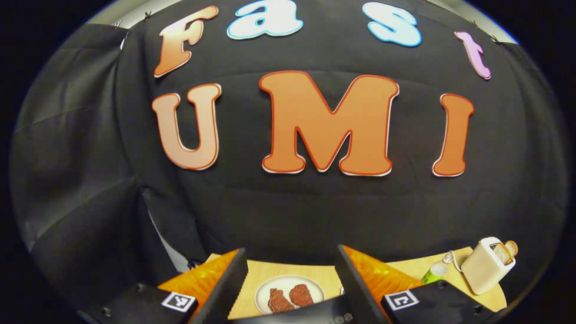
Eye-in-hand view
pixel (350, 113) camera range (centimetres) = 47
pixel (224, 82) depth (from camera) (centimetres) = 51
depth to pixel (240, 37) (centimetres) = 46
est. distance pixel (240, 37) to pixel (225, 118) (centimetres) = 31
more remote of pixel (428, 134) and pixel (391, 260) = pixel (391, 260)
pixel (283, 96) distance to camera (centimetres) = 49
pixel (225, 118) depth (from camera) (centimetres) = 54
